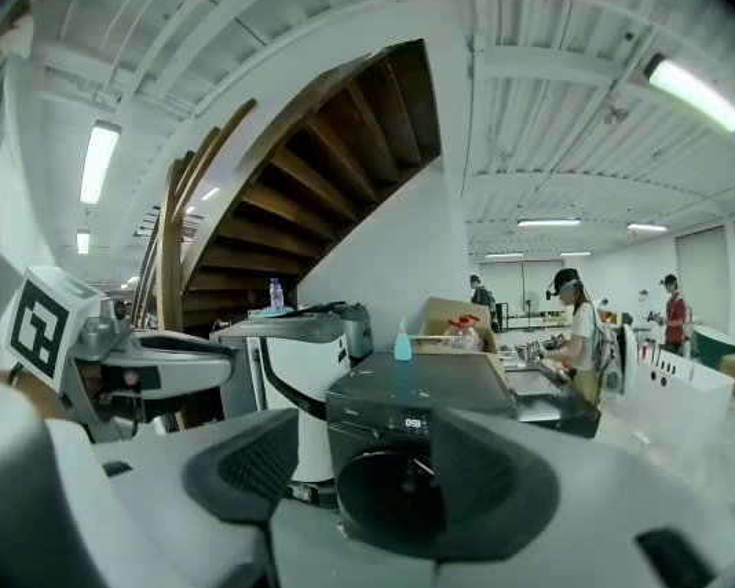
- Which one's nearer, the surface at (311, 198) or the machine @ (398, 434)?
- the machine @ (398, 434)
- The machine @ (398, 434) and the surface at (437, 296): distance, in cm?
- approximately 155.8 cm
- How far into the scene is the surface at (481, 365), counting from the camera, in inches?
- approximately 31.5 in
